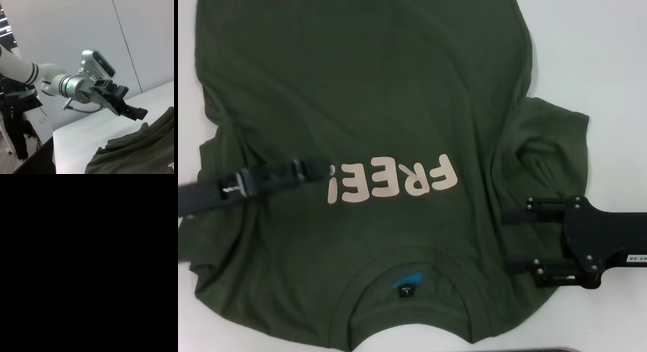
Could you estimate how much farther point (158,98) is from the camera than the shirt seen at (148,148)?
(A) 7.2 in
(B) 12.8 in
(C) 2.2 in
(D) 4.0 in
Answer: (B) 12.8 in
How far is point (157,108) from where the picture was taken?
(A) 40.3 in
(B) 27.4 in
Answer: (B) 27.4 in
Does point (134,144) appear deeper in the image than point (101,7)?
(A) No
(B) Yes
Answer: (A) No
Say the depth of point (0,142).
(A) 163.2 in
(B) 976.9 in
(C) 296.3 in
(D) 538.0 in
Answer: (A) 163.2 in
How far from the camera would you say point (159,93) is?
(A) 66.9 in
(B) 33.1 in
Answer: (B) 33.1 in
